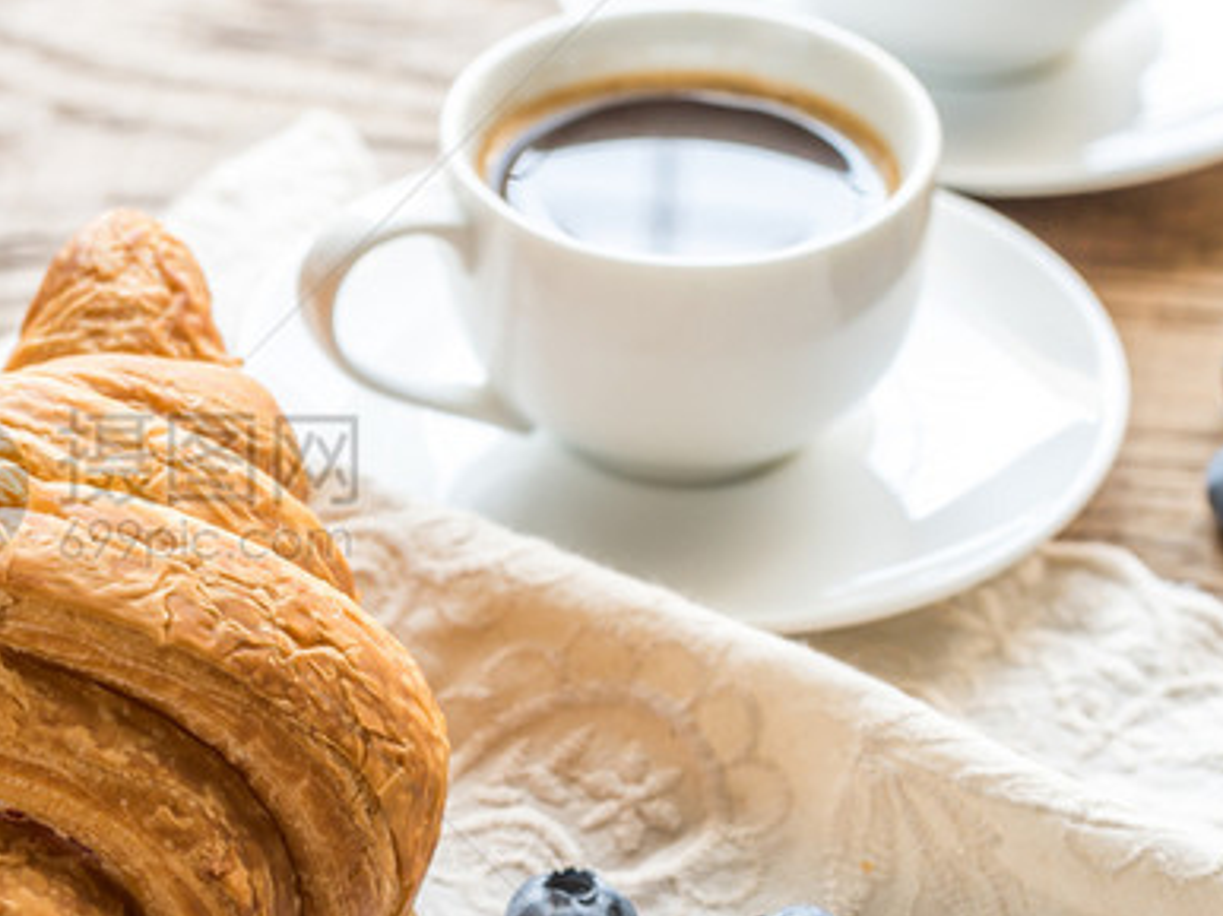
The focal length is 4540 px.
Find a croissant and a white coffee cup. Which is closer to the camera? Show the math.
Croissant: at (42, 749), depth ≈ 54.9 cm
White coffee cup: at (647, 312), depth ≈ 63.0 cm
Compare the depths: 54.9 < 63.0
Closer: croissant
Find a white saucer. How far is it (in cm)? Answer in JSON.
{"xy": [803, 518], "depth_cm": 65.1}
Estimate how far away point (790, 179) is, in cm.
65.0
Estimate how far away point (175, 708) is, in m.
0.550
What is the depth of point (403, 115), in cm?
74.4
